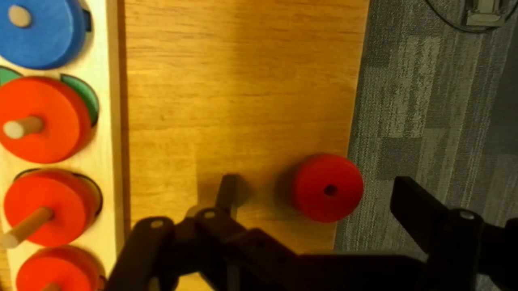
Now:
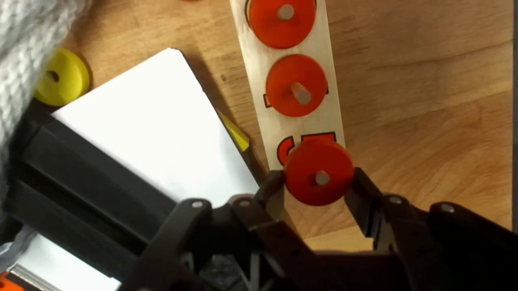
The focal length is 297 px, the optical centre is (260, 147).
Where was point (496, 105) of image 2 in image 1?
out of view
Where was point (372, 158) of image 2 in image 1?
out of view
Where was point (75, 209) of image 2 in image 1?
out of view
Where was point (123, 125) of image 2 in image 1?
out of view
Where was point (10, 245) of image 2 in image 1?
out of view
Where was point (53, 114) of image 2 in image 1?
out of view
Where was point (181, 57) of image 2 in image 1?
out of view
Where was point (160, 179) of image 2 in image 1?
out of view
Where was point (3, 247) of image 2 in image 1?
out of view
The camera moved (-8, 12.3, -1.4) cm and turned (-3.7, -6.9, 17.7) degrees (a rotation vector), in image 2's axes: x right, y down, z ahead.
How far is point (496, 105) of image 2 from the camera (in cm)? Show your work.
Match in image 1: out of view, so can't triangulate
Estimated depth: about 20.8 cm
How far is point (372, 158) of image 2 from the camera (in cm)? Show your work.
Match in image 1: out of view, so can't triangulate
Estimated depth: about 22.0 cm
